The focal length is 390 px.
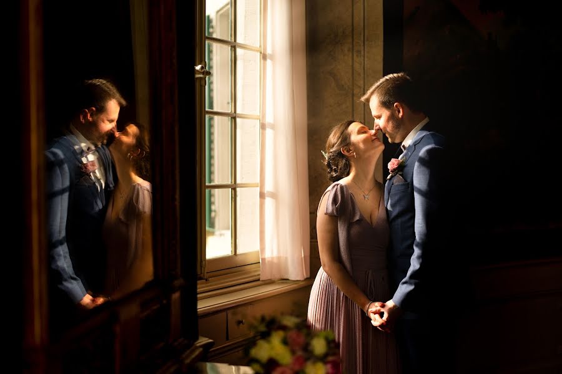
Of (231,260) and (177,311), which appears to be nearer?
(177,311)

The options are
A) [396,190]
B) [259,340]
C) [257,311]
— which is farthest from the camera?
[257,311]

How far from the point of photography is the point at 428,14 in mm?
2307

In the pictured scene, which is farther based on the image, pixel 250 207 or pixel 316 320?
pixel 250 207

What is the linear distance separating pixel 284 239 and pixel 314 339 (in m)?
1.33

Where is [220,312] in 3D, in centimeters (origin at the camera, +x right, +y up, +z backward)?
(-32, -67, -209)

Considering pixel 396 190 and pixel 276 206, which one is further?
pixel 276 206

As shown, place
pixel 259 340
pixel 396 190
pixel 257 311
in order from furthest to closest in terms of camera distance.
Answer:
pixel 257 311
pixel 396 190
pixel 259 340

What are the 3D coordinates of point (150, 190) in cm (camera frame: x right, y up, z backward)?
(-41, -1, -121)

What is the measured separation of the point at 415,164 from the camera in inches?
70.6

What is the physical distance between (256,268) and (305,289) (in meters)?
0.35

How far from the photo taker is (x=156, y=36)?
3.98ft

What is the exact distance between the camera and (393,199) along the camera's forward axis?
6.06 ft

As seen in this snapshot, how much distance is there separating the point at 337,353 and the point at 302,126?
1632 millimetres

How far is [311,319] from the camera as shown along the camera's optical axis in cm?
194

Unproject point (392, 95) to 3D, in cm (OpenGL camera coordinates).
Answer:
(57, 47, -199)

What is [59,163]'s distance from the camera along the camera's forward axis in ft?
2.67

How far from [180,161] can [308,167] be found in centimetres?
137

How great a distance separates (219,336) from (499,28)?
2391 mm

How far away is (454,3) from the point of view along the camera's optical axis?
2312mm

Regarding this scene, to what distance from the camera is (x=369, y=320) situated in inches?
72.4

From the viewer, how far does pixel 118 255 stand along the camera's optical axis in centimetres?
105

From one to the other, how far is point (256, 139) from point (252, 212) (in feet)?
1.53
